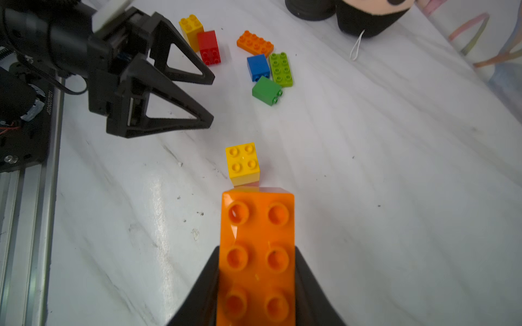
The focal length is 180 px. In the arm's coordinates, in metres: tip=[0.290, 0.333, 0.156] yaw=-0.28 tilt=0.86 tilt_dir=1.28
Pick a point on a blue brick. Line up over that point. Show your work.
Blue brick: at (258, 65)
Spot straight below the gripper: (256, 260)
Error right in the image ≈ 0.006 m
Error up in the image ≈ 0.262 m
Image right, in the arm's axes = (cos(yaw), sin(yaw)) = (cos(-0.28), sin(-0.28)) = (0.961, -0.276)
Image up, in the arm's axes = (-sin(yaw), cos(yaw)) = (0.276, 0.961)
Move = error right * image right + error up * image up = 0.006 * (0.961, -0.276) + 0.262 * (0.276, 0.961) = (0.078, 0.250) m
New position = tip + move = (0.290, 0.333) + (0.078, 0.250) = (0.368, 0.583) m
Length of the move = sqrt(0.078^2 + 0.250^2) = 0.262 m
Lined up before the move (within 0.02 m)? 0.262 >= 0.02, so no
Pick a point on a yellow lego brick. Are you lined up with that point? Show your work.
Yellow lego brick: at (242, 156)
Spot straight below the gripper: (256, 260)
Error right in the image ≈ -0.013 m
Error up in the image ≈ 0.082 m
Image right, in the arm's axes = (cos(yaw), sin(yaw)) = (cos(-0.28), sin(-0.28)) = (0.961, -0.276)
Image up, in the arm's axes = (-sin(yaw), cos(yaw)) = (0.276, 0.961)
Move = error right * image right + error up * image up = -0.013 * (0.961, -0.276) + 0.082 * (0.276, 0.961) = (0.010, 0.082) m
New position = tip + move = (0.290, 0.333) + (0.010, 0.082) = (0.300, 0.415) m
Length of the move = sqrt(0.010^2 + 0.082^2) = 0.083 m
Lined up (within 0.02 m)? 0.083 >= 0.02, so no
